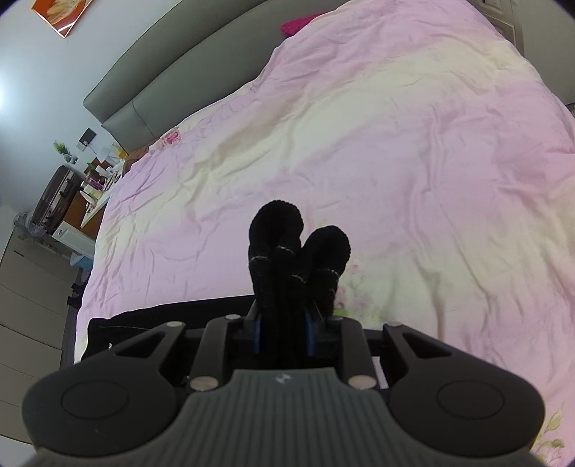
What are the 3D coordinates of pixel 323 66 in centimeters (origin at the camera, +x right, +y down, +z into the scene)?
(11.5, -48.5, 62.0)

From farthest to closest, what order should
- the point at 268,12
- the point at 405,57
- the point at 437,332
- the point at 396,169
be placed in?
the point at 268,12 → the point at 405,57 → the point at 396,169 → the point at 437,332

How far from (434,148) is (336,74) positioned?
36.7cm

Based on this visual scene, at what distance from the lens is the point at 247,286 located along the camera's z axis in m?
0.511

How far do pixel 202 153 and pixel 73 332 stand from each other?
292.0 centimetres

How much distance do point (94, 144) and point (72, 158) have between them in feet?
1.089

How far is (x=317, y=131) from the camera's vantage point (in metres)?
0.574

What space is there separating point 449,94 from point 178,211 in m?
0.776

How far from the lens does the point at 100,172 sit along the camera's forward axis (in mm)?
1648

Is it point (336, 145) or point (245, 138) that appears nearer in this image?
point (336, 145)

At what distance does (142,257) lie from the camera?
782 millimetres

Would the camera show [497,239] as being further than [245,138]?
No

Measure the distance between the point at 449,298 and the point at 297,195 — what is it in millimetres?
349

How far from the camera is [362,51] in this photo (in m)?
0.571

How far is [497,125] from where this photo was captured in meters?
0.339

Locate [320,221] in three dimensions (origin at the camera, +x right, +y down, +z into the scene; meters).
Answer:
(0.067, -0.037, 0.475)

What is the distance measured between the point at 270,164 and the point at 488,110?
51.1 centimetres

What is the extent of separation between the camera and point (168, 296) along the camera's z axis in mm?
628

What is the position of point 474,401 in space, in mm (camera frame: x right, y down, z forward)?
(45, 37, 42)

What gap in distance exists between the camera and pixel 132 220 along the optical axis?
3.106ft

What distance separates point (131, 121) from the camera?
1220 mm

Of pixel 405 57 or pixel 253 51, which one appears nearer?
pixel 405 57

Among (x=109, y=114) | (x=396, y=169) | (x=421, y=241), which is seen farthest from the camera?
(x=109, y=114)
